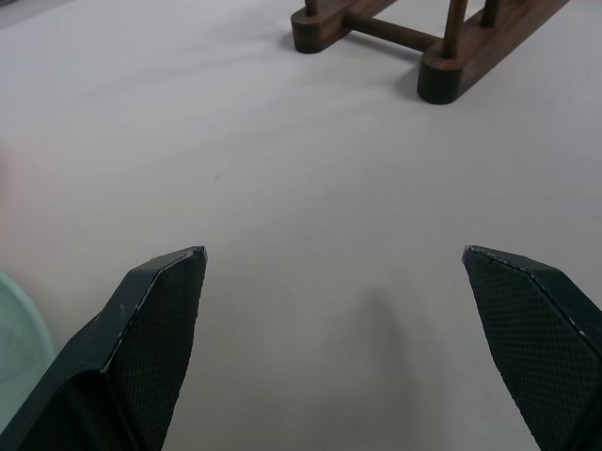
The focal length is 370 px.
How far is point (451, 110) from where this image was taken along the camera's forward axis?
0.189 metres

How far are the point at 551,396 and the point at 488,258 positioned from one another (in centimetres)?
3.3

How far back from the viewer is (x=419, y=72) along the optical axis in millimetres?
213

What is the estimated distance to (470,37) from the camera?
19.6 cm

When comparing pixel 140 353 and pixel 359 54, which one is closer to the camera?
pixel 140 353

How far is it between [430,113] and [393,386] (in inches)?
5.48

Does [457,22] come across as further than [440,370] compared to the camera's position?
Yes

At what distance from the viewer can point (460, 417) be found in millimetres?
97

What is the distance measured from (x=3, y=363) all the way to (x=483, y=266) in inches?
6.34

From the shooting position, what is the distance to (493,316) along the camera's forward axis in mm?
88

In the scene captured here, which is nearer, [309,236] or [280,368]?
[280,368]

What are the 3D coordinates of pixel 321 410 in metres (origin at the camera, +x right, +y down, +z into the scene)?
(0.006, 0.053, 0.107)

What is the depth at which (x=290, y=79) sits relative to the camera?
226 mm

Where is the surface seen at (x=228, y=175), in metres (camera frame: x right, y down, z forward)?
(-0.036, -0.025, 0.181)

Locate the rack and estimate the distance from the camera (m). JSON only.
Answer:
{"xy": [443, 80], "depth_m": 0.186}

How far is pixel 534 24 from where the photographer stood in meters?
0.217

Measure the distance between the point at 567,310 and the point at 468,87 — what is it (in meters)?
0.165

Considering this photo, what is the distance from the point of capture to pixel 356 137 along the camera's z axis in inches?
7.31
